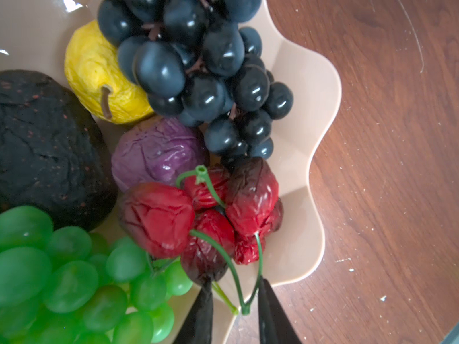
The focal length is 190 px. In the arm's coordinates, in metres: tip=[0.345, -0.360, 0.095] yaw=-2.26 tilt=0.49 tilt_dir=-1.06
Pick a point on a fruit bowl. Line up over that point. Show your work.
Fruit bowl: at (13, 41)
Going straight down, the gripper lands at: (218, 238)
Offset right in the picture ≈ -0.121 m
Offset up in the picture ≈ 0.125 m
Picture right, in the arm's axes = (cos(yaw), sin(yaw)) = (cos(-2.26), sin(-2.26)) = (-0.636, -0.772)
Picture up, in the arm's axes = (-sin(yaw), cos(yaw)) = (0.772, -0.636)
Move = offset right × picture right + offset up × picture up = -0.121 × (-0.636, -0.772) + 0.125 × (0.772, -0.636) = (0.173, 0.014) m
Target = tip + move = (0.345, -0.360) + (0.173, 0.014) = (0.518, -0.346) m
Distance to move = √(0.173² + 0.014²) = 0.174 m
Lined up already (within 0.02 m)? 0.174 ≥ 0.02, so no
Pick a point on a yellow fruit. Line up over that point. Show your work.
Yellow fruit: at (93, 72)
Going straight down, the gripper lands at: (218, 238)
Offset right in the picture ≈ -0.067 m
Offset up in the picture ≈ 0.099 m
Picture right, in the arm's axes = (cos(yaw), sin(yaw)) = (cos(-2.26), sin(-2.26)) = (-0.636, -0.772)
Picture up, in the arm's axes = (-sin(yaw), cos(yaw)) = (0.772, -0.636)
Move = offset right × picture right + offset up × picture up = -0.067 × (-0.636, -0.772) + 0.099 × (0.772, -0.636) = (0.119, -0.011) m
Target = tip + move = (0.345, -0.360) + (0.119, -0.011) = (0.464, -0.371) m
Distance to move = √(0.119² + (-0.011)²) = 0.120 m
Lined up already (within 0.02 m)? 0.120 ≥ 0.02, so no
